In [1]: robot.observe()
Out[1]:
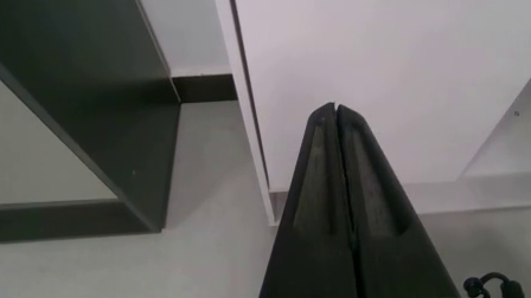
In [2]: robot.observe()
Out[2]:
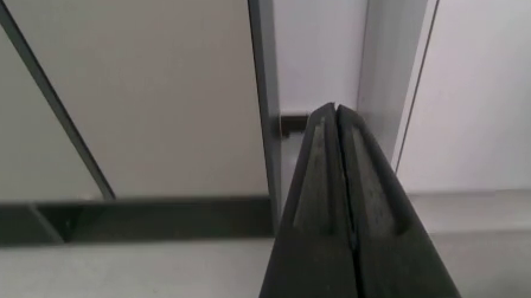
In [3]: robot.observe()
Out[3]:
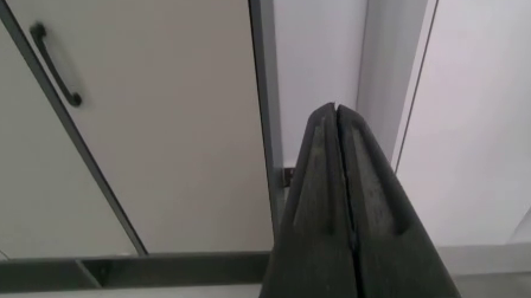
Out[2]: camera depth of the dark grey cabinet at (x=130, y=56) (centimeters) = 36
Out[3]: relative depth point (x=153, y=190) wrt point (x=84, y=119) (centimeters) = 7
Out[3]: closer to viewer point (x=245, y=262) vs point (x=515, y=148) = point (x=515, y=148)
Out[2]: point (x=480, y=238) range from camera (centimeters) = 57
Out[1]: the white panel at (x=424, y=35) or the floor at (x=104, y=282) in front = white panel
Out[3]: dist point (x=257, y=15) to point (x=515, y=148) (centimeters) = 34
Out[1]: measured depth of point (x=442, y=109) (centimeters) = 30
